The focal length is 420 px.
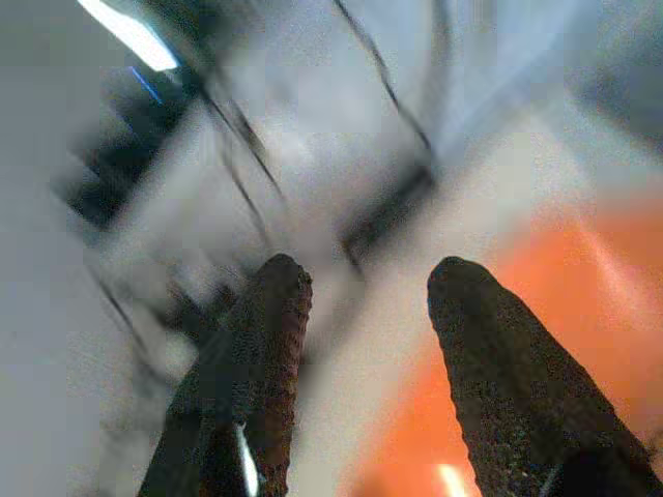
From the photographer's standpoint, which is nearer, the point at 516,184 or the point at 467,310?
the point at 467,310

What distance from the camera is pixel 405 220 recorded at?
466mm

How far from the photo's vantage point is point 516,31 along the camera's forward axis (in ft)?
1.355

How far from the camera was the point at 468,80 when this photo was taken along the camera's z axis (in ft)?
1.434

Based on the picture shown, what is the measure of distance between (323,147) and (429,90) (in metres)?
0.135

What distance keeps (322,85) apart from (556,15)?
0.241 metres

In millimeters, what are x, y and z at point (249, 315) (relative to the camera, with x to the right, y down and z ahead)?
(-16, 11, 76)

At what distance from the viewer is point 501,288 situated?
3.27 inches

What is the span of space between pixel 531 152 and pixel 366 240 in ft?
0.641

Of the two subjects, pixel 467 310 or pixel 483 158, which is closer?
pixel 467 310

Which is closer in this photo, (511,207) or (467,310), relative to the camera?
(467,310)

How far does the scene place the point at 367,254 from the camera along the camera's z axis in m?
0.488

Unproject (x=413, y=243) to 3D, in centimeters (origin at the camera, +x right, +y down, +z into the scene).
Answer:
(8.2, -0.9, 43.7)

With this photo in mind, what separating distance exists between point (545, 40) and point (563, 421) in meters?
0.462

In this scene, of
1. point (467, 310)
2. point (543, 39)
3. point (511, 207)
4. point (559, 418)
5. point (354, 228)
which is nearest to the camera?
point (559, 418)

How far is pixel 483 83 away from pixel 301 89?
195 millimetres

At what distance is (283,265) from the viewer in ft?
0.320

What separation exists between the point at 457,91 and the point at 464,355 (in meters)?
0.426

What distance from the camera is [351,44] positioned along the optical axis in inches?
16.78

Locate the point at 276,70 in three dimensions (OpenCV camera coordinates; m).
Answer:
(-0.064, -0.198, 0.452)

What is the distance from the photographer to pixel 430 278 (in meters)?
0.104

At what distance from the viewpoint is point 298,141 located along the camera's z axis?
1.627 ft

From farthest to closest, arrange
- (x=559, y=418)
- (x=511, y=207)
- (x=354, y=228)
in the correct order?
(x=354, y=228)
(x=511, y=207)
(x=559, y=418)
